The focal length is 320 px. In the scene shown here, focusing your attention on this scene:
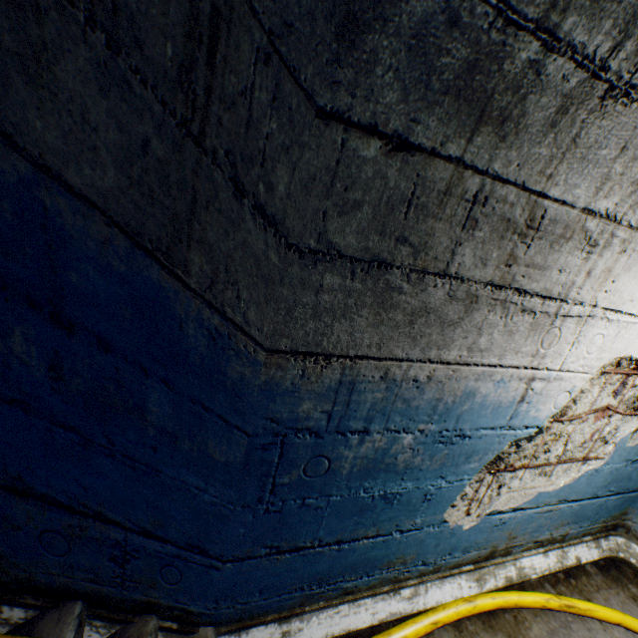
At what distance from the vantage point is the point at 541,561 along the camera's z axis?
7.49 ft

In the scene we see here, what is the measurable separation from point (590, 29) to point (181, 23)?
986 millimetres

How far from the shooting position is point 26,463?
90cm

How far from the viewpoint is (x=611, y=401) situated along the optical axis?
5.94 ft

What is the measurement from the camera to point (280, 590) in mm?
1512

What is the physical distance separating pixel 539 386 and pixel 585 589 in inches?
76.7

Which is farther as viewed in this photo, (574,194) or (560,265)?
(560,265)

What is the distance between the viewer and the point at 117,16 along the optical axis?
620 millimetres

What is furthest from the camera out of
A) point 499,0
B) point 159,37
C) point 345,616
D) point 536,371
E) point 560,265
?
point 345,616

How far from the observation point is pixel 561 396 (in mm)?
1630

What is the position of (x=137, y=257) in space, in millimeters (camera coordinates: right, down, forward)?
(-450, -152, 790)

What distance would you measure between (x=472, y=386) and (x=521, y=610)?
180 centimetres

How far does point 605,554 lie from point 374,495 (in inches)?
100

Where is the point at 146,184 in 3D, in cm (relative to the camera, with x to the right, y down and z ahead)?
(-40, -31, 74)

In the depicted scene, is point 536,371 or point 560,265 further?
point 536,371

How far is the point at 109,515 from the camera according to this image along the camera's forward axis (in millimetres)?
1052

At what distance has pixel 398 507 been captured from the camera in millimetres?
1555

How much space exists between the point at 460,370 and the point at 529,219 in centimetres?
61

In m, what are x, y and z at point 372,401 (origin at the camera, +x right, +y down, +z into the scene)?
(0.21, 0.32, 1.23)

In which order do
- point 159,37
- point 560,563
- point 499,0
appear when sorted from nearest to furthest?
point 159,37
point 499,0
point 560,563

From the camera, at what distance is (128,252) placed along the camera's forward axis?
779 mm

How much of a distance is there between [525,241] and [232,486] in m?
1.39

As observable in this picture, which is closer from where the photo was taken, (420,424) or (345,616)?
(420,424)
